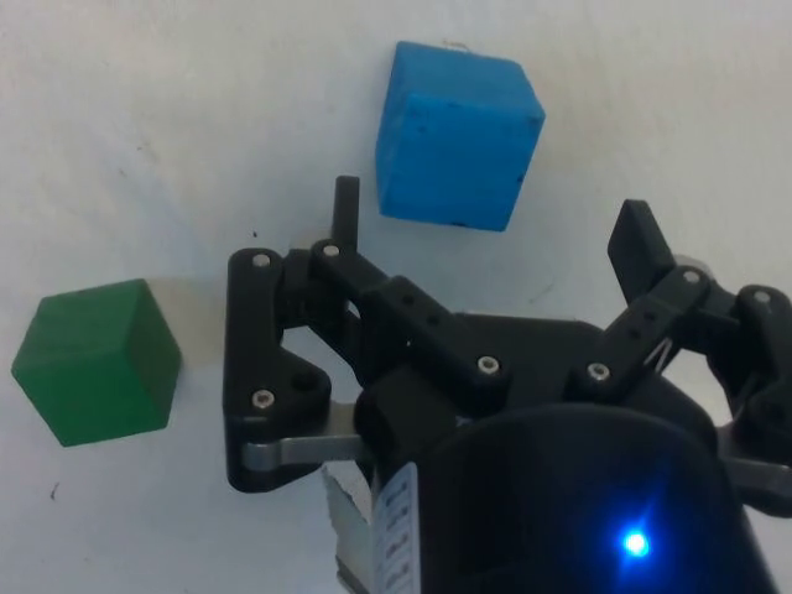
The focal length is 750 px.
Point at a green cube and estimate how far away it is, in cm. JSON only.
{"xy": [97, 361], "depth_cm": 31.3}
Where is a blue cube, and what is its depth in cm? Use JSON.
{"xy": [463, 114], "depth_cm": 25.6}
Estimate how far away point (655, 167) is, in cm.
33.5
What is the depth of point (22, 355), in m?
0.319
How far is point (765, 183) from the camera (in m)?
0.346
